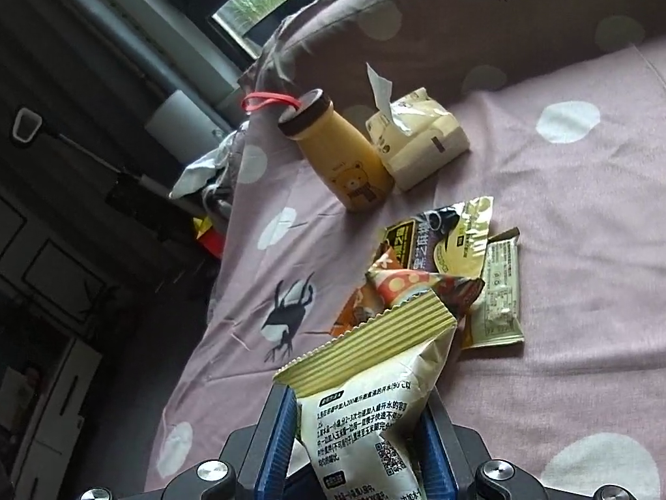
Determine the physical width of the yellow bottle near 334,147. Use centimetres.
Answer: roughly 6.3 cm
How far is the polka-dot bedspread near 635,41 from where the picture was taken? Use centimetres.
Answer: roughly 30.5 cm
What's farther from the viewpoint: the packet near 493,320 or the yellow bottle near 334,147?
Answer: the yellow bottle
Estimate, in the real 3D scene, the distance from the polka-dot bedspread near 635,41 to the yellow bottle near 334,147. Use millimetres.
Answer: roughly 378 mm
